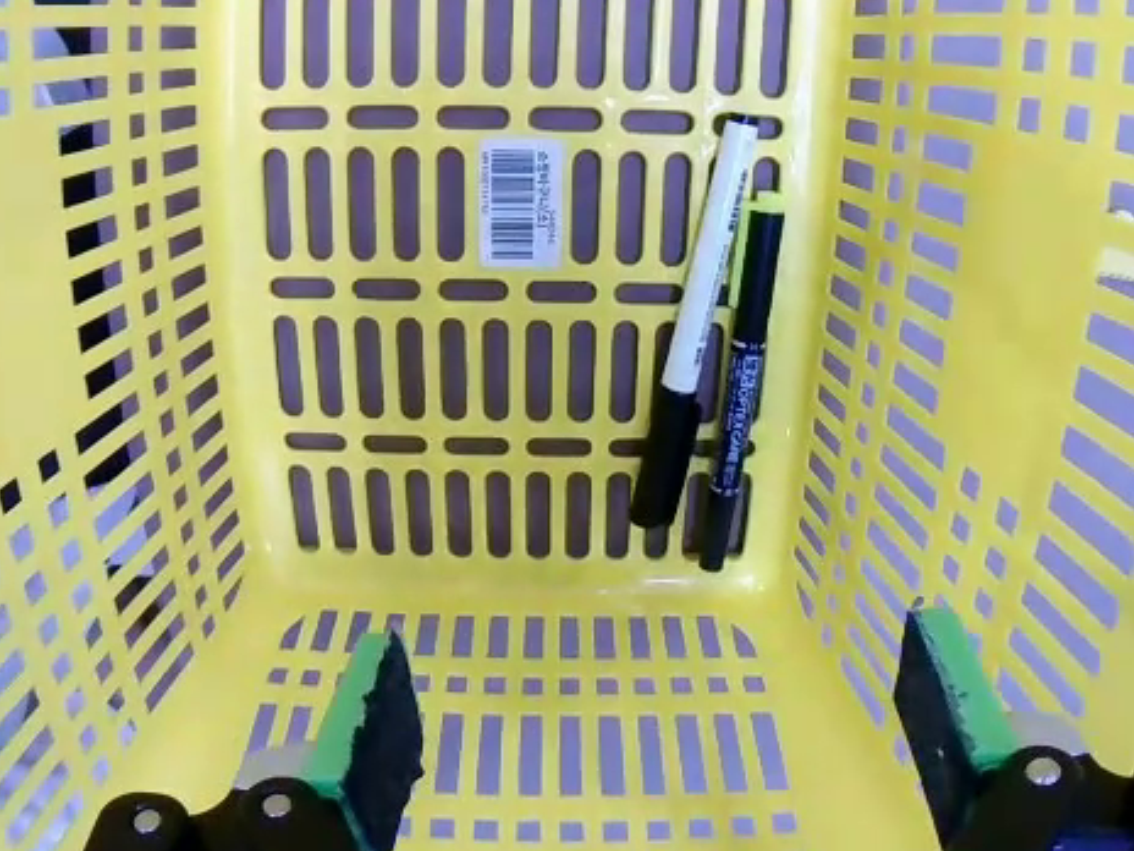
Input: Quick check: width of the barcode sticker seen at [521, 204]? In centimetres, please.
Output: roughly 2.5 cm
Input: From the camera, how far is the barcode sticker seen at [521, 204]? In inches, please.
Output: The barcode sticker seen at [521, 204] sits about 10.5 in away.
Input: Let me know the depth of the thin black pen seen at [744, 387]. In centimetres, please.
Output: About 28.9 cm from the camera.
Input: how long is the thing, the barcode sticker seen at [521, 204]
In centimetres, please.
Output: Maybe 3.9 cm.
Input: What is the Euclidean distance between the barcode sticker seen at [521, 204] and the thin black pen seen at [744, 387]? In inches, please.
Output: That's roughly 3.7 in.
